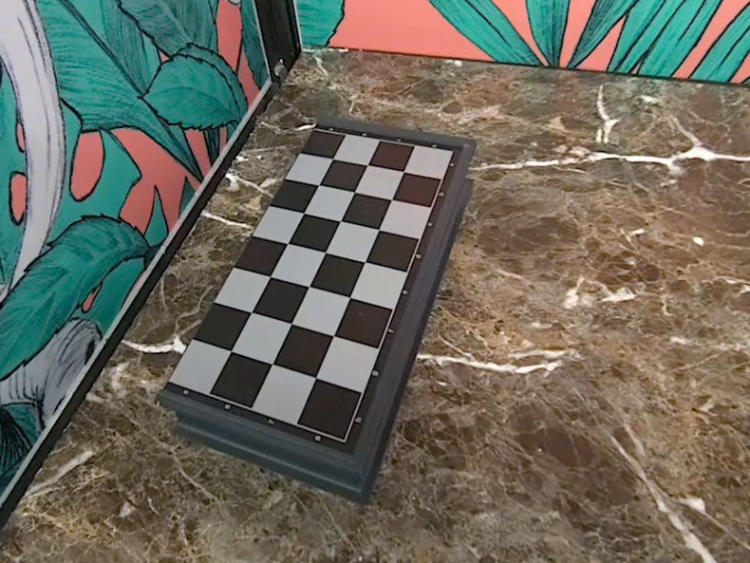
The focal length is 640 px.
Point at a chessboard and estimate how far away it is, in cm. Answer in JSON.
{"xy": [294, 365], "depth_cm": 36.5}
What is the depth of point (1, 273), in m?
0.39
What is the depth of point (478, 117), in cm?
54.3
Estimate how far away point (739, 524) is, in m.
0.31
